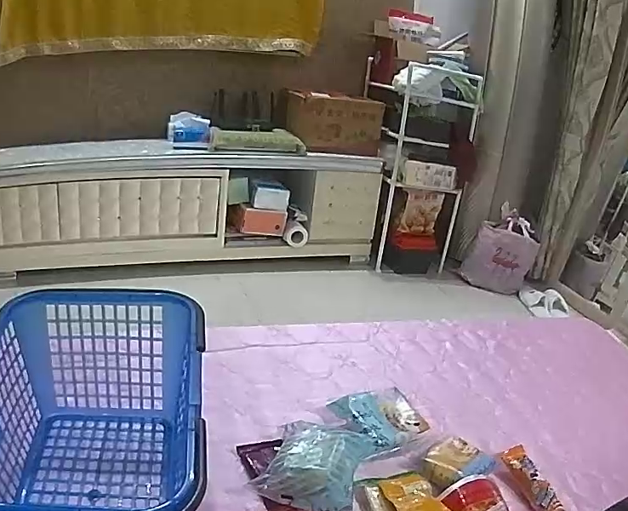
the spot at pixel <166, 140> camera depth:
1874 mm
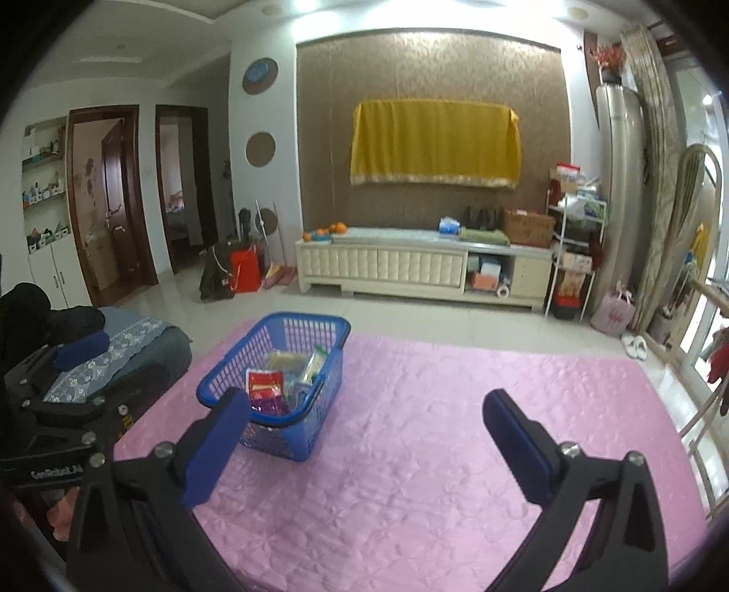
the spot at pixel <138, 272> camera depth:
2332 mm
